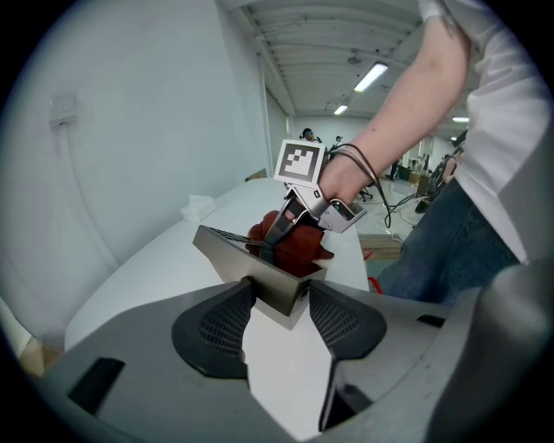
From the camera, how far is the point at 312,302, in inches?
3.3 inches
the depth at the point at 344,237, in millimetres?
280 millimetres
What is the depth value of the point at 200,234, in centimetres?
13.5 centimetres
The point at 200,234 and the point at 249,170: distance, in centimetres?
122.2 centimetres
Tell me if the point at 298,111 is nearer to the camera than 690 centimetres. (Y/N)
Y
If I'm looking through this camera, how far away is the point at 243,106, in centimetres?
97.2 centimetres
